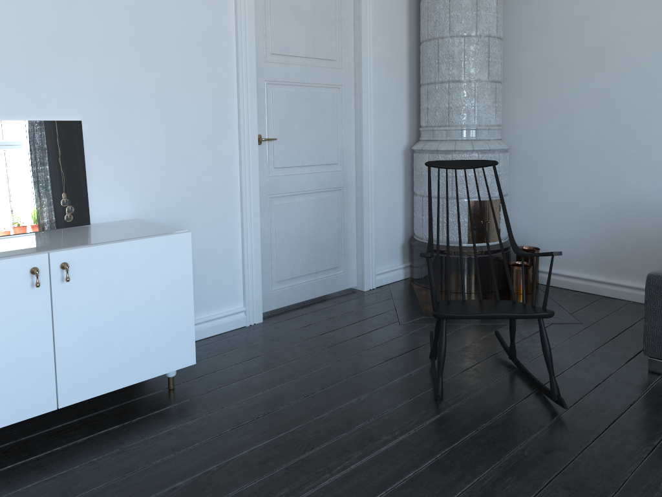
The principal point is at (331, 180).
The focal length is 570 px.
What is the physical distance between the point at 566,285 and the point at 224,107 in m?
2.75

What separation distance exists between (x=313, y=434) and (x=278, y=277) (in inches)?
61.4

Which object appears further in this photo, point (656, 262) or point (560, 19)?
point (560, 19)

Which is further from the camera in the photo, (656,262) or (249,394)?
(656,262)

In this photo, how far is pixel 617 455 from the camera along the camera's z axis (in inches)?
80.0

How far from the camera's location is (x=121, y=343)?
7.73 ft

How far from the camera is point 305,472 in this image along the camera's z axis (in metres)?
1.96

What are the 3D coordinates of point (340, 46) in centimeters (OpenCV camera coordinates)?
(7, -94, 398)

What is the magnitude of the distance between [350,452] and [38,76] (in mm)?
2097

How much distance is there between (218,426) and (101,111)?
158 cm

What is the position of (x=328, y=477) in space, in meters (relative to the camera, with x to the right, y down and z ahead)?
(-0.01, 1.01, 1.93)

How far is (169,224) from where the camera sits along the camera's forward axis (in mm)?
3089

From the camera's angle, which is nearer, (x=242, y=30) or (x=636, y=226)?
(x=242, y=30)

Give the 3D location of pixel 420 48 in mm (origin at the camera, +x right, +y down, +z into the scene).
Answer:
(678, -1002, 4314)

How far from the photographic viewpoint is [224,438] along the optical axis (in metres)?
2.19

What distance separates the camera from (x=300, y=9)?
3.71 m

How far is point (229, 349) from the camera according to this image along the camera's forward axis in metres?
3.09

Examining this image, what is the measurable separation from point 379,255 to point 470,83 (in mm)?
1425

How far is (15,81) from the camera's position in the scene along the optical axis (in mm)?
2538

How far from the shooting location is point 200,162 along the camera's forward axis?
3.20 metres

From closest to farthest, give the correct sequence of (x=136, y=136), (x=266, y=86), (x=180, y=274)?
(x=180, y=274) → (x=136, y=136) → (x=266, y=86)

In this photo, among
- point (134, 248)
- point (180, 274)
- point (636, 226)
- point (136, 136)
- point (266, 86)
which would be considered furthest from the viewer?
point (636, 226)

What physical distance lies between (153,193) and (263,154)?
79cm
